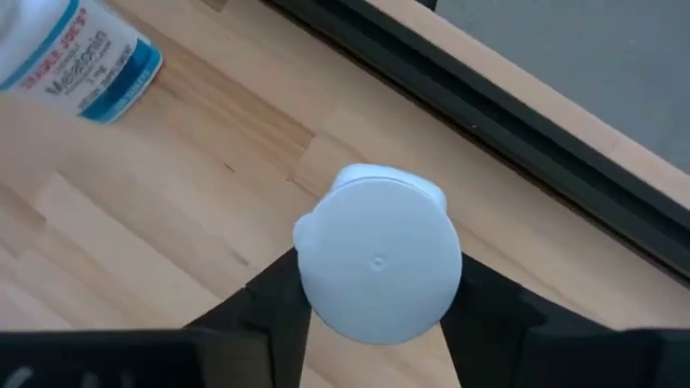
Q: Camera distance of the point at x=69, y=190?
(A) 0.345 m
(B) 0.656 m
(C) 1.245 m
(D) 0.182 m
A: D
Q: dist the point at x=76, y=98 to the point at x=50, y=308?
(A) 0.111 m
(B) 0.075 m
A: A
Q: Okay, the point at x=307, y=262 versus the point at x=295, y=71: which one's closer to the camera?
(A) the point at x=307, y=262
(B) the point at x=295, y=71
A: A
